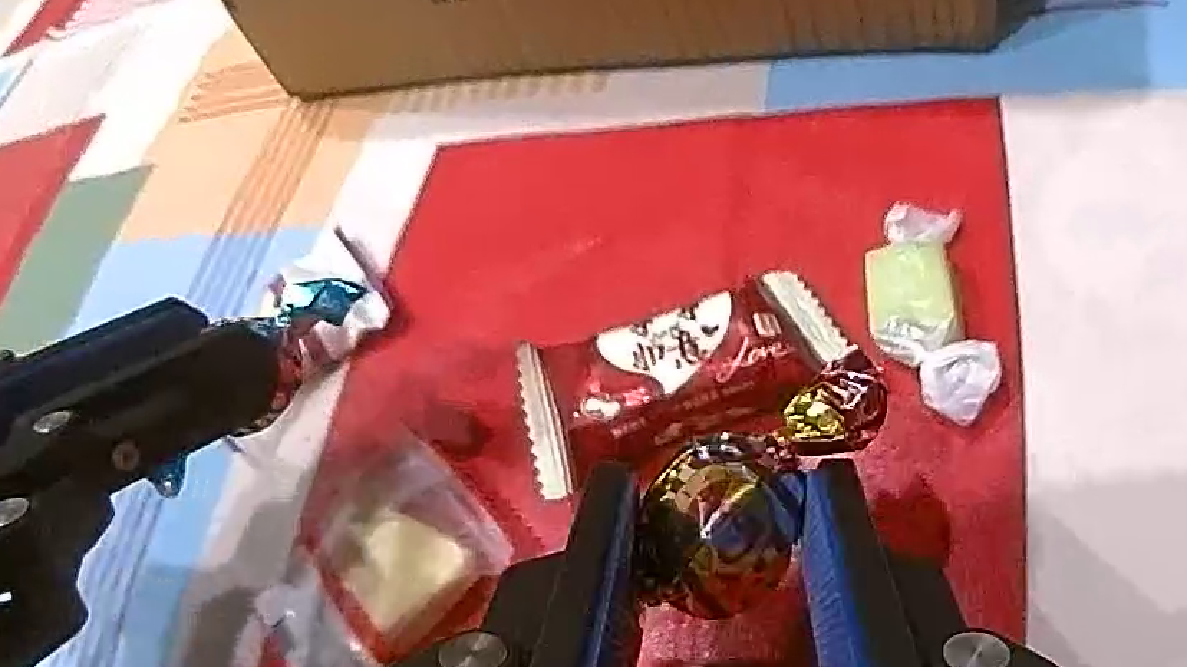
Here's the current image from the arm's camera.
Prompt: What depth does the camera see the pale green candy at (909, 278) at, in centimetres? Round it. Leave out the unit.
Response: 17

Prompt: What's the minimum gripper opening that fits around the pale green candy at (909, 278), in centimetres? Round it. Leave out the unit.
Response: 2

